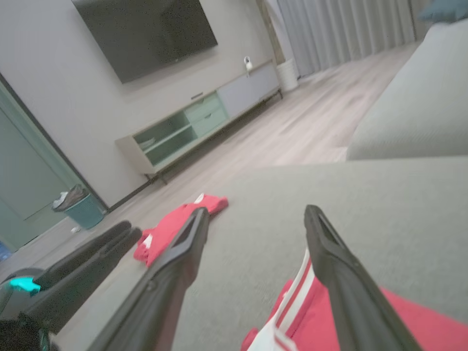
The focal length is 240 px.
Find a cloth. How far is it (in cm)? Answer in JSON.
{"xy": [156, 238], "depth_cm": 42.2}
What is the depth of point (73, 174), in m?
2.011
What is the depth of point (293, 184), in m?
0.431
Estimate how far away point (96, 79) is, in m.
2.040
